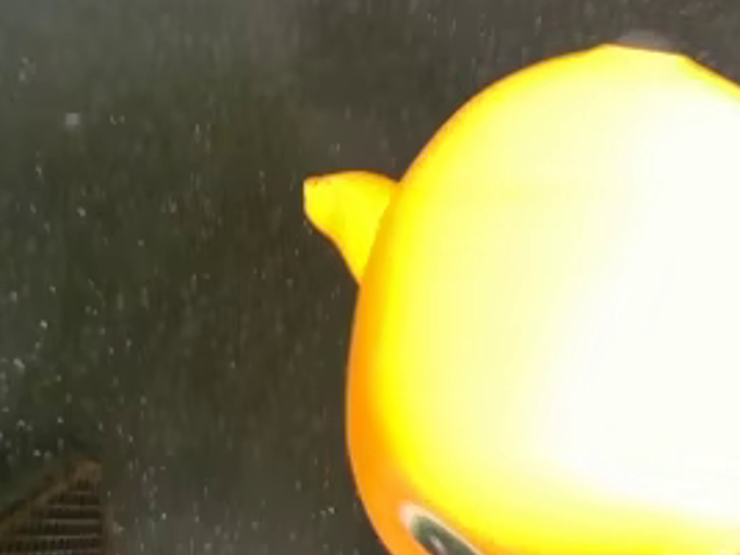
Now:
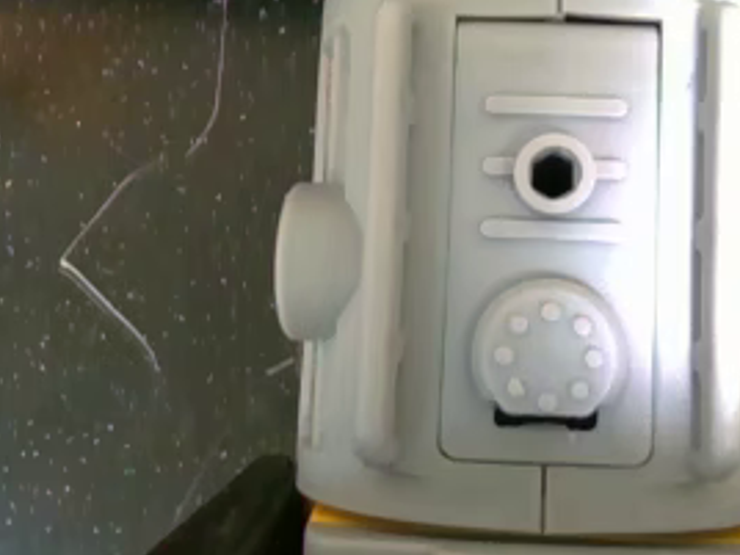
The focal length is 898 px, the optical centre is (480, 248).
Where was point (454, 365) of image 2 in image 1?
out of view
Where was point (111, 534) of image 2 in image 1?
out of view
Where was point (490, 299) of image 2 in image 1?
out of view
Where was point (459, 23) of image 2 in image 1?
out of view
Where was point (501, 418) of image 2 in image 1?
out of view
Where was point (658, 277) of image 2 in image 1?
out of view
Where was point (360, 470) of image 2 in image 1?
out of view
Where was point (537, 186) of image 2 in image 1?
out of view
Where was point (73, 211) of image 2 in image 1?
out of view
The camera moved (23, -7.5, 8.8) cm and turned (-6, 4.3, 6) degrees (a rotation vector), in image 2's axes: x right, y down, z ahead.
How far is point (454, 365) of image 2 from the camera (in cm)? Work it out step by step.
In image 1: out of view, so can't triangulate
Estimated depth: about 7.8 cm
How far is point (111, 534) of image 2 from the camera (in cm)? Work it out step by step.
In image 1: out of view, so can't triangulate
Estimated depth: about 13.8 cm
